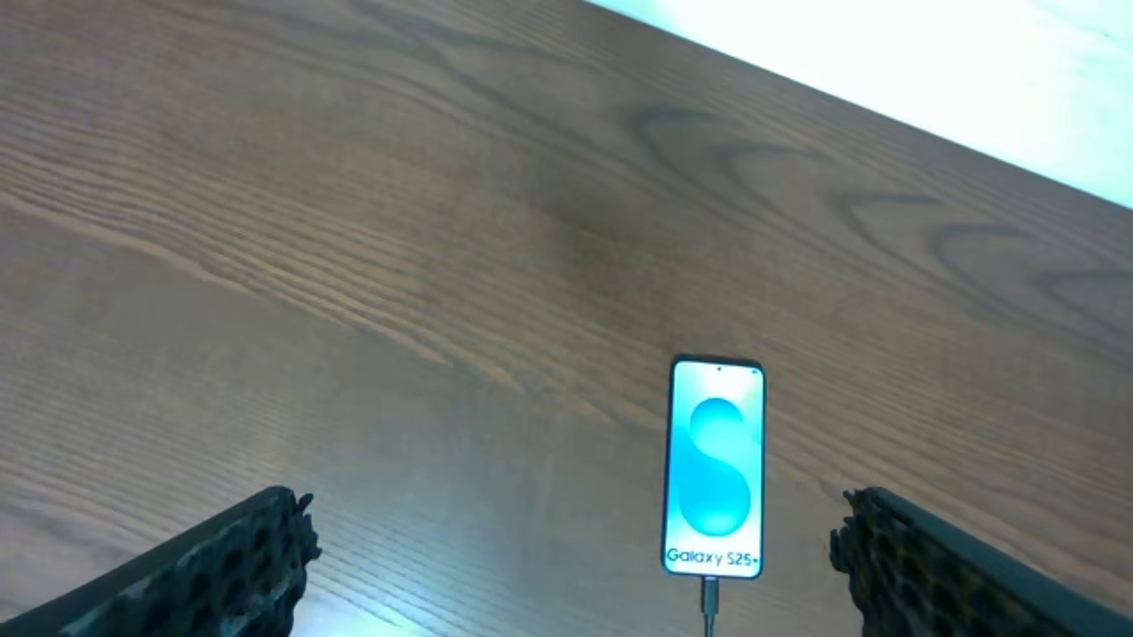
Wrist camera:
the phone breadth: 2.9in.
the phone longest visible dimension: 6.3in.
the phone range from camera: 17.6in.
